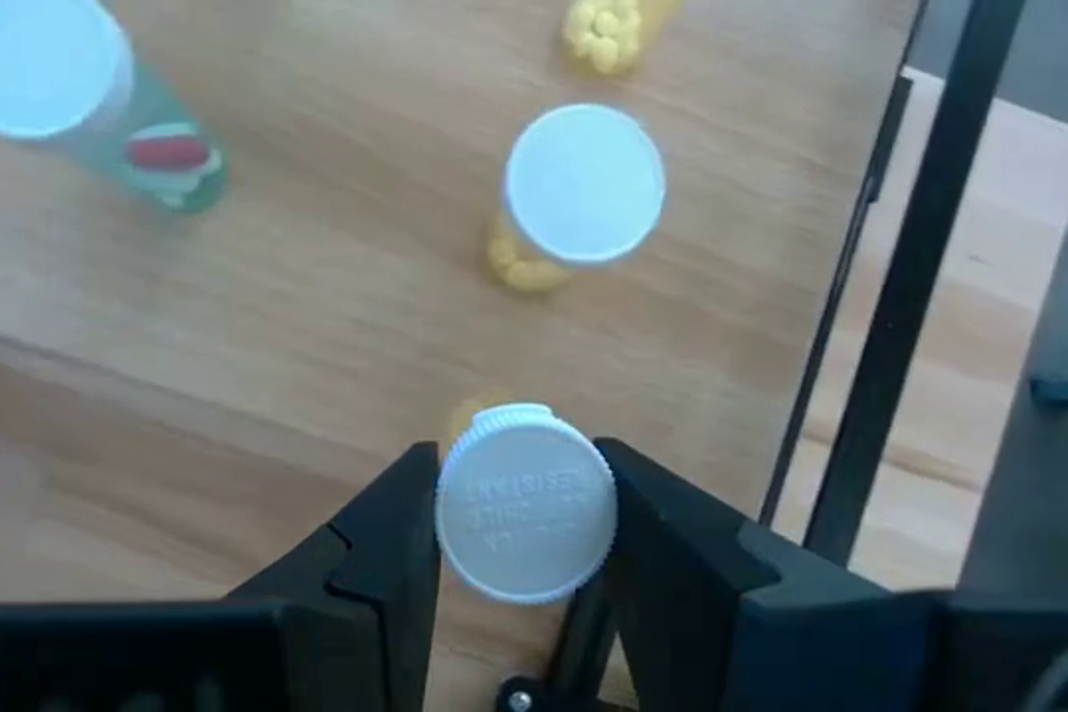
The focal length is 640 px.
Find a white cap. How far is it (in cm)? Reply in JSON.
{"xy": [582, 190], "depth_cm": 10.4}
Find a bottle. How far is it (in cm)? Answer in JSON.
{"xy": [46, 78], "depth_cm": 10.0}
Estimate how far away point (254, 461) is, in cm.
30.6
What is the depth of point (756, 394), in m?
0.169
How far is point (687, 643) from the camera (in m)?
0.069
